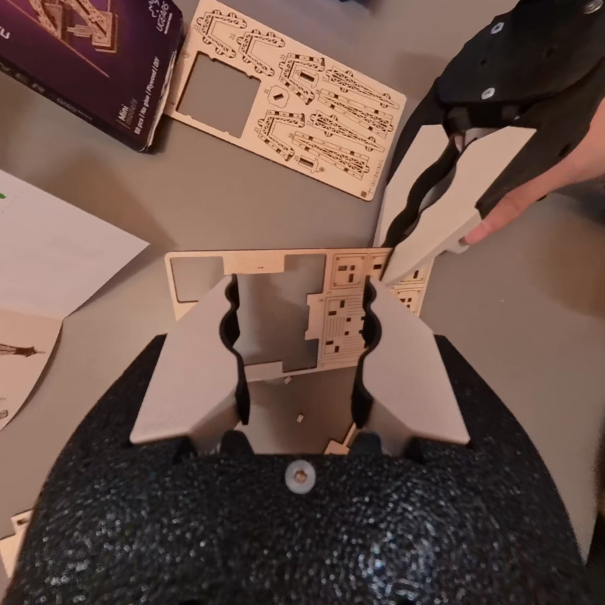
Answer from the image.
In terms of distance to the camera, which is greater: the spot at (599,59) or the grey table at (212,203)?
The grey table at (212,203) sits farther back.
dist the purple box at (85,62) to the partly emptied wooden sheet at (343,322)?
Looks like 8.1 inches.
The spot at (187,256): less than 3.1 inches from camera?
no
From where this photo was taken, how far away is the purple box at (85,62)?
It's roughly 5.4 inches from the lens.
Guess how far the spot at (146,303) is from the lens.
7.1 inches from the camera.
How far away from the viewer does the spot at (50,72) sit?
I'd estimate 5.1 inches.
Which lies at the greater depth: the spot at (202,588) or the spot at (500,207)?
It's the spot at (500,207).
